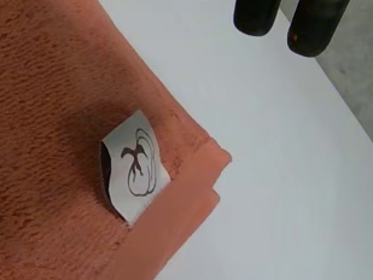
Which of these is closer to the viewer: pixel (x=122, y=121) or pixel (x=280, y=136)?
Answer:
Pixel (x=122, y=121)
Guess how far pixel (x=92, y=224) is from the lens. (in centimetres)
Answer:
15.3 centimetres
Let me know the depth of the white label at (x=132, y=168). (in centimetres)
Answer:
17.8 centimetres
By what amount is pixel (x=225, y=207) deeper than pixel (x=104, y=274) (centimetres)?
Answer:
11.3 centimetres
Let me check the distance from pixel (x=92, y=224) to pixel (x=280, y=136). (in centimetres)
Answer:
25.0 centimetres
